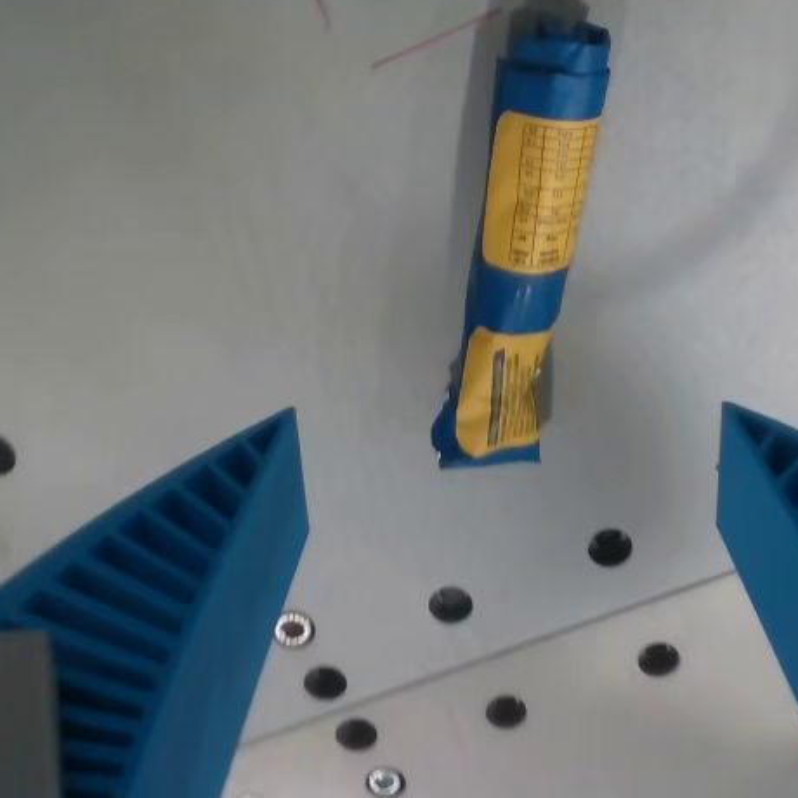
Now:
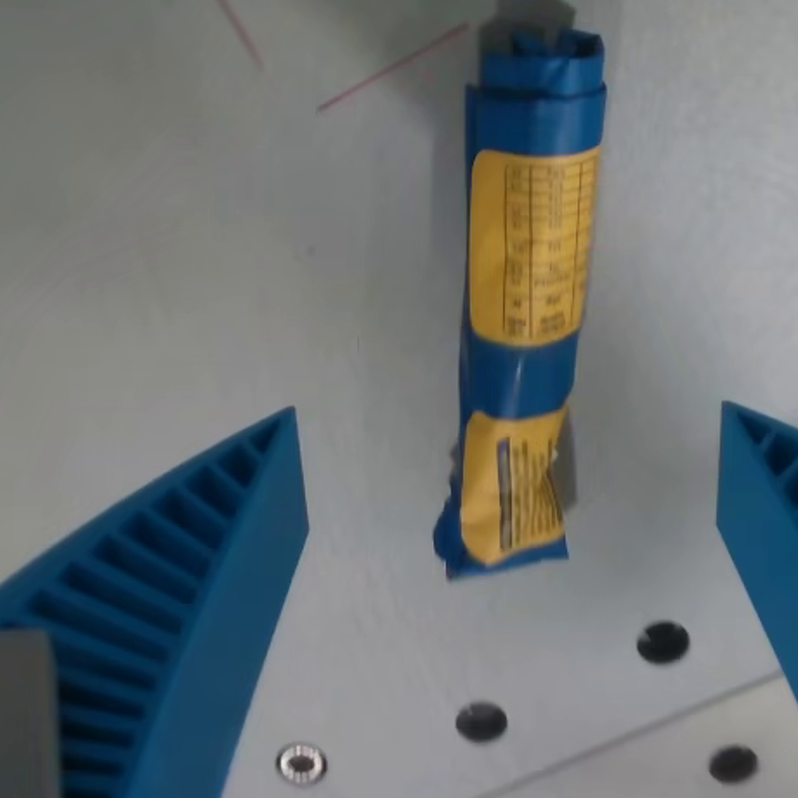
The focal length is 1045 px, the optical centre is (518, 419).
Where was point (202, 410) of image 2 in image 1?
[246, 309]
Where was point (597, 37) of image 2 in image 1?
[605, 30]
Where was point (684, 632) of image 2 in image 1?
[628, 540]
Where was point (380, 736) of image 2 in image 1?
[363, 610]
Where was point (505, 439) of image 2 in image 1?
[501, 350]
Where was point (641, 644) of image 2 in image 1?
[591, 548]
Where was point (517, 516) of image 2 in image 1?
[504, 417]
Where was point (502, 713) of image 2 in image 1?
[469, 599]
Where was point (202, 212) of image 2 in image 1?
[267, 141]
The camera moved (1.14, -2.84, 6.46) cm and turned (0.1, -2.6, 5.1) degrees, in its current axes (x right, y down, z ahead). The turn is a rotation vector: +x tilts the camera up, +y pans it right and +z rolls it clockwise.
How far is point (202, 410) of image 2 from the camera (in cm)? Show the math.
Same point in image 1: (246, 309)
Lens distortion: small
With the camera's turn undone = (246, 309) rotated by (-0.1, 2.6, -5.1) degrees = (288, 334)
Shift in x = 288 - 202 = 86 px
Pixels from centre = 288 - 518 = -230 px
Depth = (focal length * move right - pixels from centre * move ahead) / shift = (1045 * 1.14 - (-230) * 6.46) / 86 = (1191.3 - (-1485.8)) / 86 = 2677.1 / 86 = 31.1 cm
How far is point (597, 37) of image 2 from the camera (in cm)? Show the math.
Same point in image 1: (605, 30)
Lens distortion: small
With the camera's turn undone = (605, 30) rotated by (-0.1, 2.6, -5.1) degrees = (618, 22)
Shift in x = 618 - 597 = 21 px
Pixels from centre = 618 - 518 = 100 px
Depth = (focal length * move right - pixels from centre * move ahead) / shift = (1045 * 1.14 - 100 * 6.46) / 21 = (1191.3 - 646) / 21 = 545.3 / 21 = 26.0 cm
